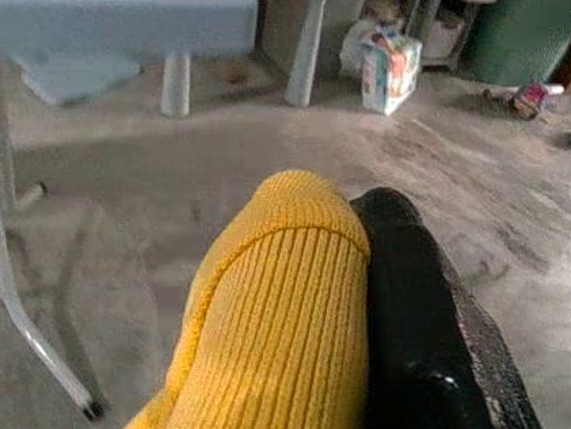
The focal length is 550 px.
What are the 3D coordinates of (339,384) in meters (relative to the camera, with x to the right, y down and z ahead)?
(0.006, 0.019, 0.061)

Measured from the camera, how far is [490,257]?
137.1cm

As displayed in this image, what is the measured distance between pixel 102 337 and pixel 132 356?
66mm

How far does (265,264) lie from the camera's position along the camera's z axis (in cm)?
6.7

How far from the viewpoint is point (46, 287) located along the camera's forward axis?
40.59 inches

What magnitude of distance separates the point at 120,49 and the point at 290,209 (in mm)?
342

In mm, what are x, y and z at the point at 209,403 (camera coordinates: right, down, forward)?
(-8, 20, 60)

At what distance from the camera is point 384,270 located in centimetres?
7.1

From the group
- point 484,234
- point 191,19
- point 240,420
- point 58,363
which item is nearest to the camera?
point 240,420

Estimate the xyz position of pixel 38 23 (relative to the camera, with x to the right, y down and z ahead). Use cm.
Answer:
(-15.6, -12.1, 34.4)

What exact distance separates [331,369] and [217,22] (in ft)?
1.217

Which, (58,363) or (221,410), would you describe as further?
(58,363)

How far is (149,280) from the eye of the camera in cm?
109.4

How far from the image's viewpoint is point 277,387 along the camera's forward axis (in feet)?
0.194

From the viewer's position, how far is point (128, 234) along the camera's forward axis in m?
1.176

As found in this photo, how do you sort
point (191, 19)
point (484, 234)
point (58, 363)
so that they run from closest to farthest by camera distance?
point (191, 19)
point (58, 363)
point (484, 234)

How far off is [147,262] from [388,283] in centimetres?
110.1

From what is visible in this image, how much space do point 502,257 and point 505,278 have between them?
8.0 centimetres

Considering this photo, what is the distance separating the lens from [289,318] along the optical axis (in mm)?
63

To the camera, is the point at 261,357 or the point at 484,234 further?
the point at 484,234

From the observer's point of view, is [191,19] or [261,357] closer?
[261,357]

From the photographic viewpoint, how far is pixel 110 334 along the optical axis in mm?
982
